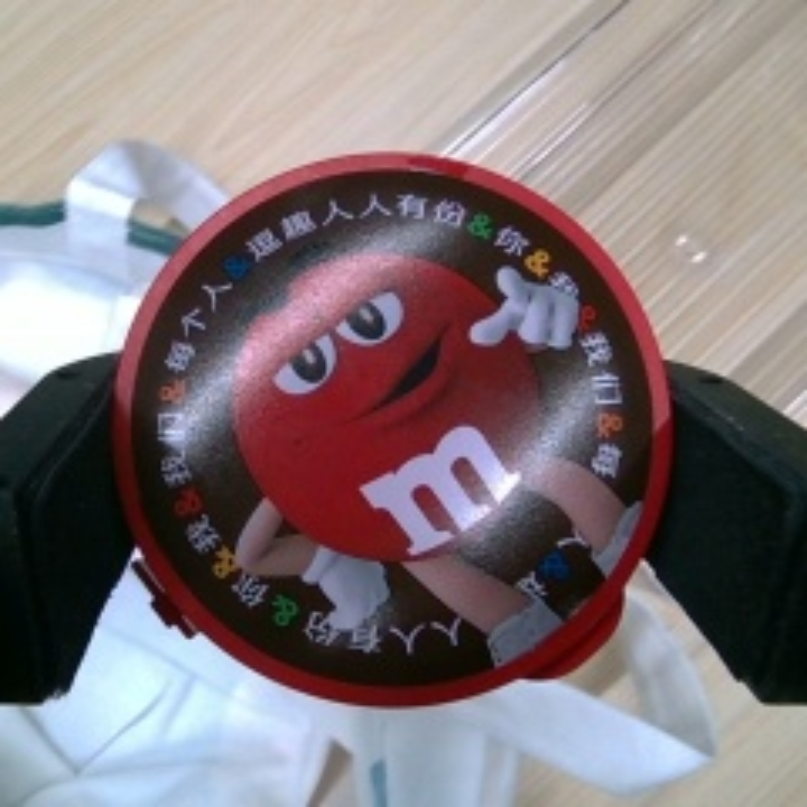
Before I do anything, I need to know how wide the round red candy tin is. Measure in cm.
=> 6.6
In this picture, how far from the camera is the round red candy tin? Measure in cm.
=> 8.7
